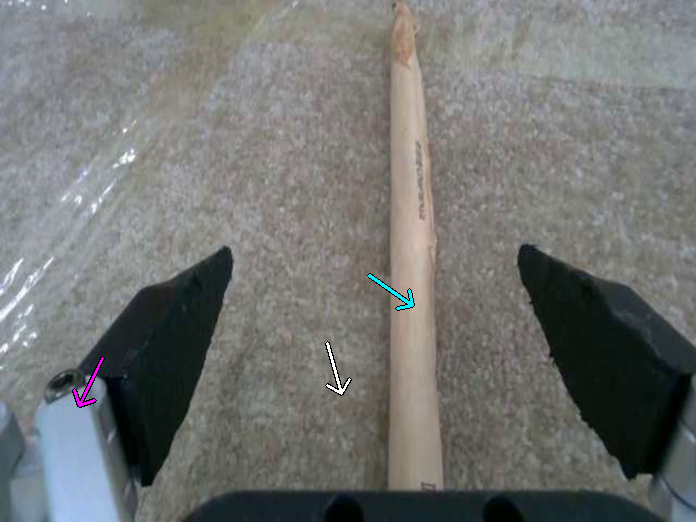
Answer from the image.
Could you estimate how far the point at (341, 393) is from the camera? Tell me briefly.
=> Maybe 0.131 m.
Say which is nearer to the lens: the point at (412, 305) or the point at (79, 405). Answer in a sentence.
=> The point at (79, 405) is nearer.
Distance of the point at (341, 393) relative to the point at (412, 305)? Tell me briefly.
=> Straight line: 0.036 m.
